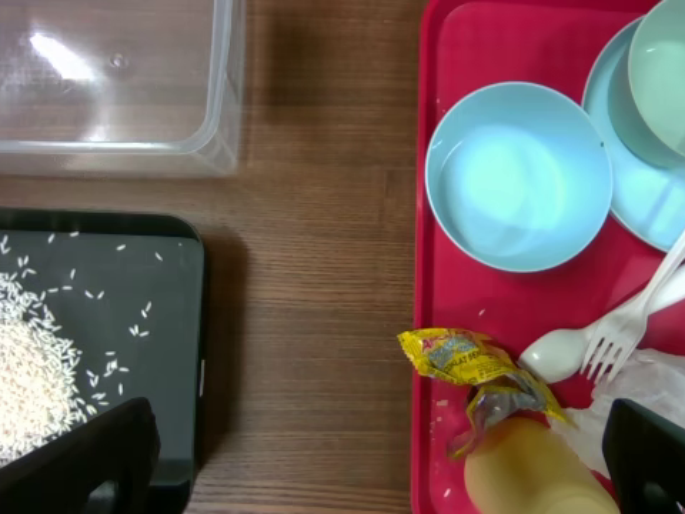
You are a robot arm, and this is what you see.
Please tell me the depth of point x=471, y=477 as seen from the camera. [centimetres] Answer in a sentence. The camera sees point x=471, y=477 at a depth of 29.6 centimetres.
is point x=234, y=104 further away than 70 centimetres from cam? No
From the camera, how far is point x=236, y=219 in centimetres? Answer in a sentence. The scene depth at point x=236, y=219 is 32.8 centimetres.
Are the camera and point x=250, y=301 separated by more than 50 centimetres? No
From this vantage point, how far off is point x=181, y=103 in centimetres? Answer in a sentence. The estimated depth of point x=181, y=103 from the camera is 33.3 centimetres.
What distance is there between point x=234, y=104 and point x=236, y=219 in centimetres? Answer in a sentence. The segment joining point x=234, y=104 and point x=236, y=219 has a length of 7.5 centimetres.
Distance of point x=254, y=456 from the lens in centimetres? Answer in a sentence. The depth of point x=254, y=456 is 31.7 centimetres.
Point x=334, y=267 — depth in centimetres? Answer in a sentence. Measured from the camera, point x=334, y=267 is 32.4 centimetres away.
